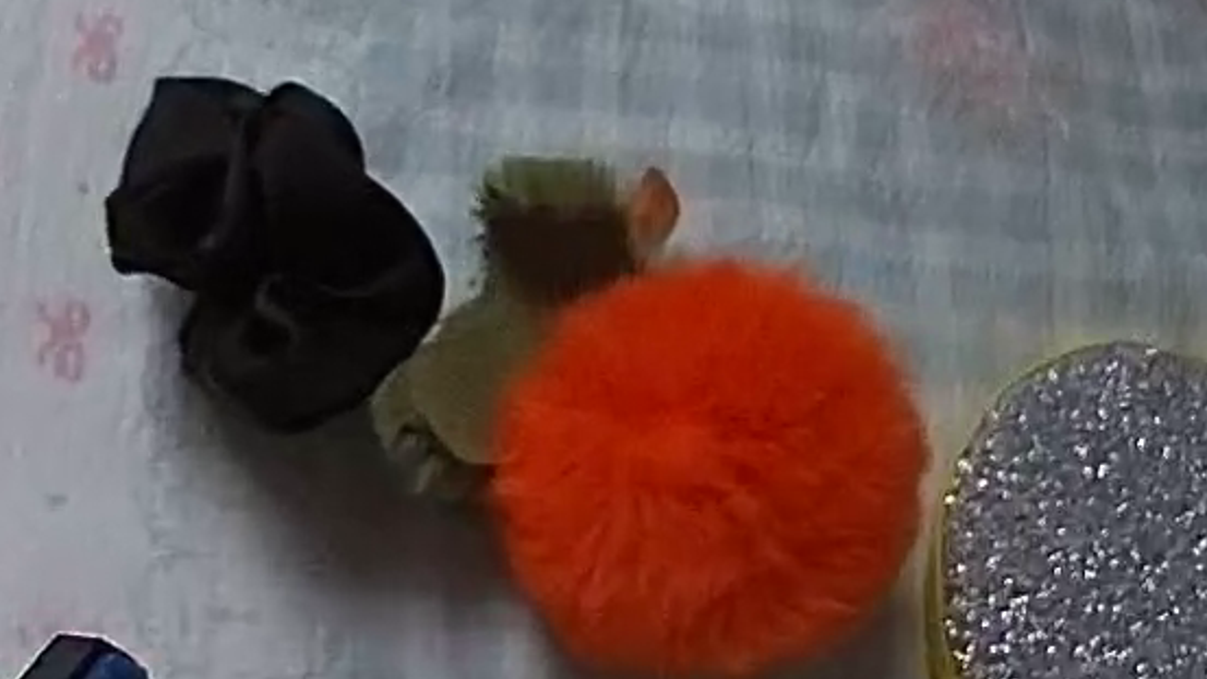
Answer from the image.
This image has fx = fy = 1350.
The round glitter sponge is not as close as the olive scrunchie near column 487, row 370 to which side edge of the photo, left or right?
Left.
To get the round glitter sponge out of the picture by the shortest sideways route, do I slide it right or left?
Right.
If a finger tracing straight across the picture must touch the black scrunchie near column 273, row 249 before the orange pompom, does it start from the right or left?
Left.
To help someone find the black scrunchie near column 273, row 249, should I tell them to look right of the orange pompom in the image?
No.
